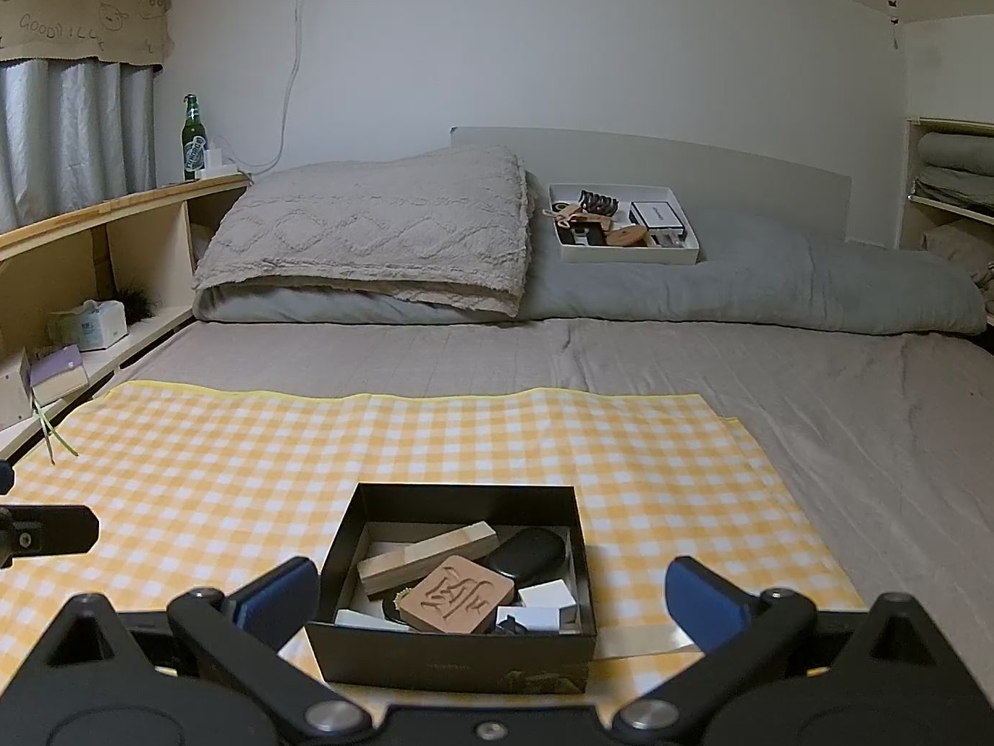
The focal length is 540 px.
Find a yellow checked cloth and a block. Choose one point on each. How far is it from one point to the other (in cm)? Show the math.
Yellow checked cloth: at (205, 488), depth ≈ 56.5 cm
Block: at (390, 570), depth ≈ 43.5 cm
Offset in the image plane ≈ 25.9 cm
Depth offset = 56.5 - 43.5 = 13.0 cm
Straight-line distance = √(offset in the image plane² + depth offset²) = √(25.9² + 13.0²) = 29.0 cm
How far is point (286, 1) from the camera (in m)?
1.027
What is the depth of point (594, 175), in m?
1.262
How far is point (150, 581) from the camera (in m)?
0.420
